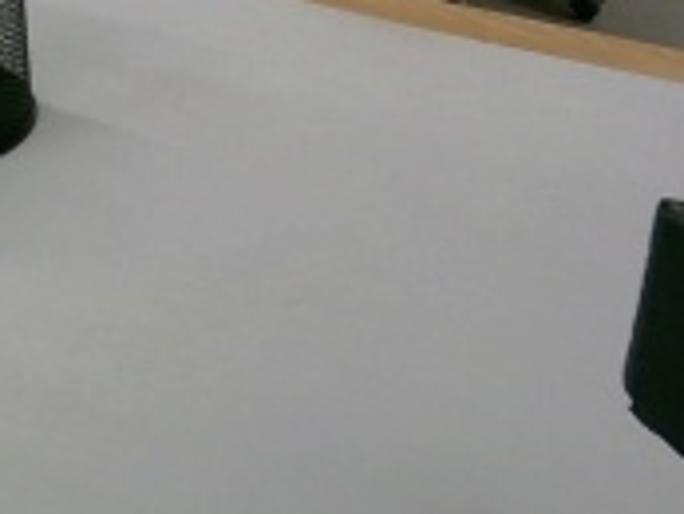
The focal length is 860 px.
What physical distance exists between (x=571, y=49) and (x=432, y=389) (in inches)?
11.90

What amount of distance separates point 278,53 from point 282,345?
190 millimetres

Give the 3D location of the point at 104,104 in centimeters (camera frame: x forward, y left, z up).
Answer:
(33.3, 9.5, 6.1)

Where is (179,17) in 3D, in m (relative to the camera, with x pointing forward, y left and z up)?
(0.410, 0.079, 0.118)

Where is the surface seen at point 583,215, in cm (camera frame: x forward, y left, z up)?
(31.6, -8.0, 1.5)

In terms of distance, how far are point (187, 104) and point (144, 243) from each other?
94 mm

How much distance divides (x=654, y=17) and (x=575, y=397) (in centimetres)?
201.9

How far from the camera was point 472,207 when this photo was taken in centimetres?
31.1

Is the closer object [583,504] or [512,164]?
[583,504]

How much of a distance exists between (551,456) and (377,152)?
141 millimetres

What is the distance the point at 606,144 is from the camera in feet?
1.18

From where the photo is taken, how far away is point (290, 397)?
0.23 metres

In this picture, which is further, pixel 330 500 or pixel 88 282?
pixel 88 282

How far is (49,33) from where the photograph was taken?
37.9cm

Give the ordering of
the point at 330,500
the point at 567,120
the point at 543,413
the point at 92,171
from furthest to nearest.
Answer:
the point at 567,120 → the point at 92,171 → the point at 543,413 → the point at 330,500

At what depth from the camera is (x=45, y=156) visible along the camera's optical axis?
0.30 m

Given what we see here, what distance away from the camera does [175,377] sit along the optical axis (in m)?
0.23

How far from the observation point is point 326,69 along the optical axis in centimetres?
38.4

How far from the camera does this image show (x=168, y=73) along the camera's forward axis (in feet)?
1.18

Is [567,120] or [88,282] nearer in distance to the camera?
[88,282]

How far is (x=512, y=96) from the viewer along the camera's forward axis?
0.39 metres

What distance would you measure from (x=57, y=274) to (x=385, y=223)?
0.11 m

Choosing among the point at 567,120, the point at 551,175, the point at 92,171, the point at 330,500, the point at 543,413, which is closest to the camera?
the point at 330,500
